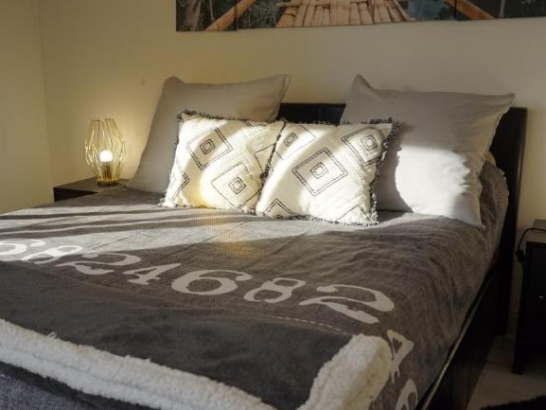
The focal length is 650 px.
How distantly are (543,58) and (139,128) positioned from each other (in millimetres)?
2000

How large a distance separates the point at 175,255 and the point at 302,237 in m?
0.43

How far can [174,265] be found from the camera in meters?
1.76

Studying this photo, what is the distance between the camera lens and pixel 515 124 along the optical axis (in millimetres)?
2638

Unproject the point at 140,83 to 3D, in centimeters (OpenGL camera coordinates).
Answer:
(-72, 65, -351)

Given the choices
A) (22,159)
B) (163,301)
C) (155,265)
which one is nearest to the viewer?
(163,301)

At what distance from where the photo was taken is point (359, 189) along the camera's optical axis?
223cm

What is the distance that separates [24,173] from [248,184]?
73.6 inches

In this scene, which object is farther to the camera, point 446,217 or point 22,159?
point 22,159

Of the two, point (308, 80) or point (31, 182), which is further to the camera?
point (31, 182)

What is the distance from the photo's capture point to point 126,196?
9.07 ft

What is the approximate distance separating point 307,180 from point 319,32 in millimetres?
994

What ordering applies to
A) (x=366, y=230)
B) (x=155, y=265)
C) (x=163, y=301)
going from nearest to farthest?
(x=163, y=301) < (x=155, y=265) < (x=366, y=230)

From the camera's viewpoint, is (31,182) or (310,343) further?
(31,182)

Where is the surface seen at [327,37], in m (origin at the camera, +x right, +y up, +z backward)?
(0.24, 0.75, -2.98)

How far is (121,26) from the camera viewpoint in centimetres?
351

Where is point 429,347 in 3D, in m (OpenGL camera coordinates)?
(0.36, -0.33, -1.54)

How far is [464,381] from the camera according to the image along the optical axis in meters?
2.01

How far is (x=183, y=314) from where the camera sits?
1.20 m

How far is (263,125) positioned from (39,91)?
1889 mm

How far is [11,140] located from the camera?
360cm

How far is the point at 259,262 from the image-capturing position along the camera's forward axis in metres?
1.80

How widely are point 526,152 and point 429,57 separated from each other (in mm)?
556
